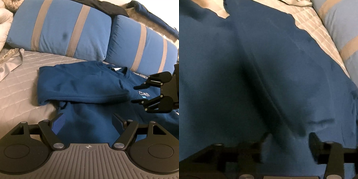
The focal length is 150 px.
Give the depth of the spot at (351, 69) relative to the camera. 15 inches
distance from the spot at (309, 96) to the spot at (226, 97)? 5 inches
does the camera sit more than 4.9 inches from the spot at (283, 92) yes
